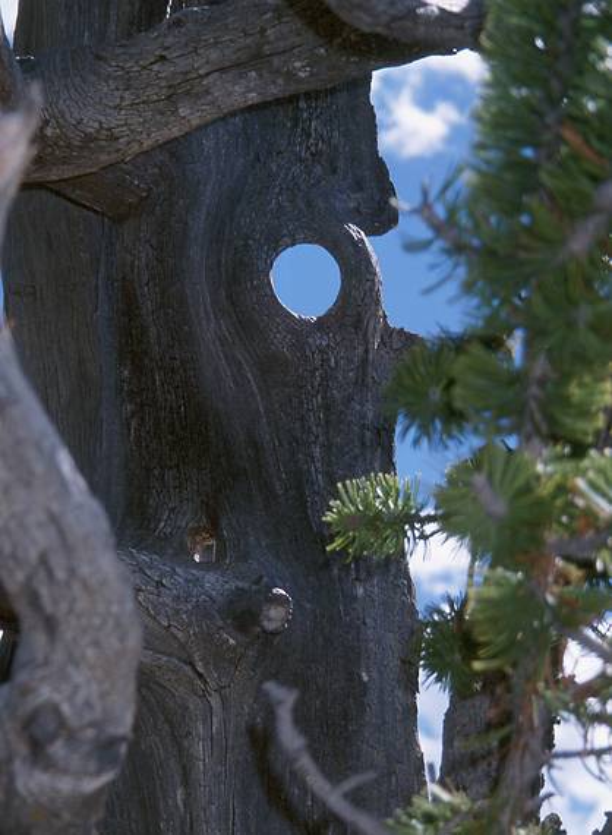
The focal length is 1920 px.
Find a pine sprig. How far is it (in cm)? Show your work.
Location: (377, 517)
Opposite edges: (325, 522), (432, 516)
Apparent size = √((432 - 325)² + (522 - 516)²) = 107 px
Actual size ≈ 11.3 cm
Distance = focal length · actual size / apparent size = 1920 · 11.3 / 107 = 202.8 cm
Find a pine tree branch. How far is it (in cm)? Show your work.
Location: (312, 769)
Opposite edges: (264, 684), (365, 834)
Apparent size = √((365 - 264)² + (834 - 684)²) = 181 px
Actual size ≈ 15.9 cm
Distance = focal length · actual size / apparent size = 1920 · 15.9 / 181 = 168.7 cm
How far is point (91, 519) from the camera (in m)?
1.563
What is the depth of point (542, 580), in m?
1.678
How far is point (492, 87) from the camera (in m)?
1.666
